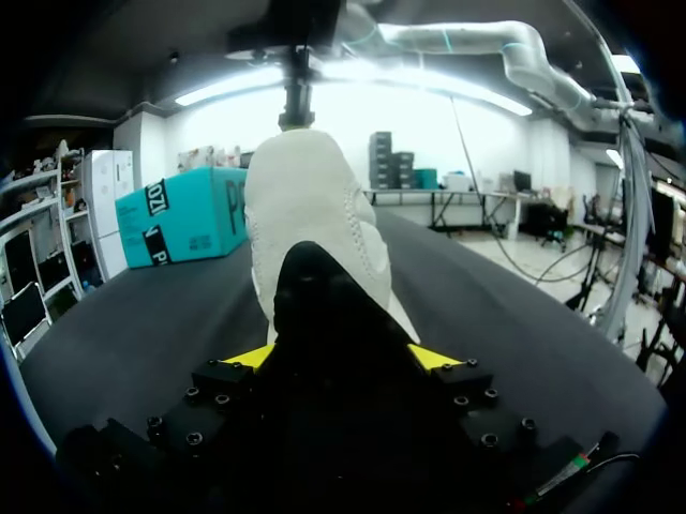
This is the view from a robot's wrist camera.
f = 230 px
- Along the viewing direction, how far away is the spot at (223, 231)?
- 0.353 m
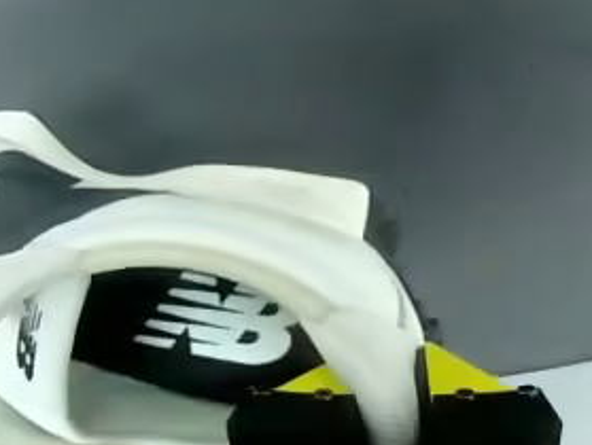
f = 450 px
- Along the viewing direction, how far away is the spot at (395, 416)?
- 0.090 m
